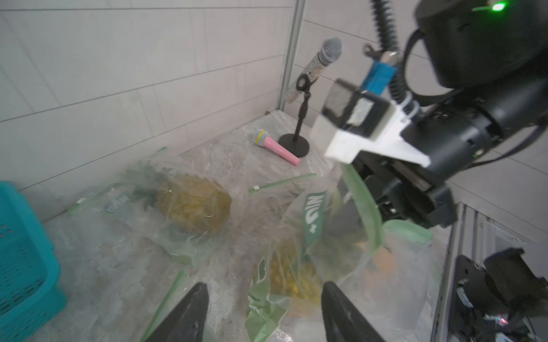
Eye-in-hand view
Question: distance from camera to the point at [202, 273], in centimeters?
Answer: That's 37.0 cm.

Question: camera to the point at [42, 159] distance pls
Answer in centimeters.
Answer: 37.0 cm from the camera.

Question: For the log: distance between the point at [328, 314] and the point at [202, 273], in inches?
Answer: I get 13.6 in.

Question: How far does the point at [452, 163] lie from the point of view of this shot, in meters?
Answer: Roughly 0.159 m from the viewpoint.

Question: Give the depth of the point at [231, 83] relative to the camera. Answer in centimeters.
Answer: The camera is 61.0 cm from the point at [231, 83].

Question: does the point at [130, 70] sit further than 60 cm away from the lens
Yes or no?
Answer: No

